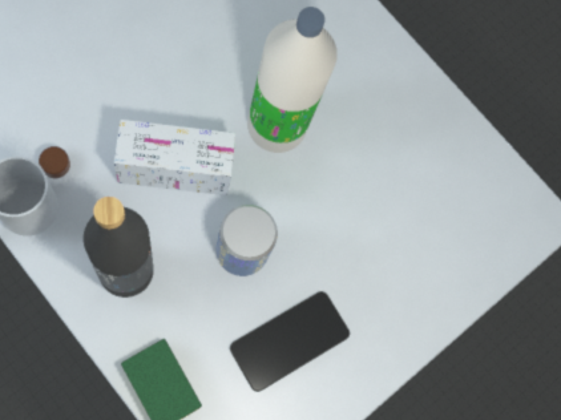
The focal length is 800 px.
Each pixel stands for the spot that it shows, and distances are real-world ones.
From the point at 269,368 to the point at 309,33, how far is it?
45.0cm

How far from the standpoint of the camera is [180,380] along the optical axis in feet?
3.380

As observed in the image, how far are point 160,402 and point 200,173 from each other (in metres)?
0.299

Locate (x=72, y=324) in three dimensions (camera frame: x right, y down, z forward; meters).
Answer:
(-0.278, 0.154, 1.064)

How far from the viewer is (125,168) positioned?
3.470ft

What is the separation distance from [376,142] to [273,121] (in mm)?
200

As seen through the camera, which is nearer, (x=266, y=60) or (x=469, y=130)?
(x=266, y=60)

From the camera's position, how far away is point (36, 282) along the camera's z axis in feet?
3.520

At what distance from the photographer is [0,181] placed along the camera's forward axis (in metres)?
1.055

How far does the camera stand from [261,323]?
109.7 centimetres

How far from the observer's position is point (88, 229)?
2.947 feet

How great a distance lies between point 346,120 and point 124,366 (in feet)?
1.572

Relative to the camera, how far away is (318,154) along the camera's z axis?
1.175m

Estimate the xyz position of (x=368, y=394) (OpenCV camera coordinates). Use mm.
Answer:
(119, 248, 1089)

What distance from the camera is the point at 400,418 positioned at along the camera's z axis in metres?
1.982

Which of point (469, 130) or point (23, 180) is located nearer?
point (23, 180)

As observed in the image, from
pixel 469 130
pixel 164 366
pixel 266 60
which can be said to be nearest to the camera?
pixel 266 60
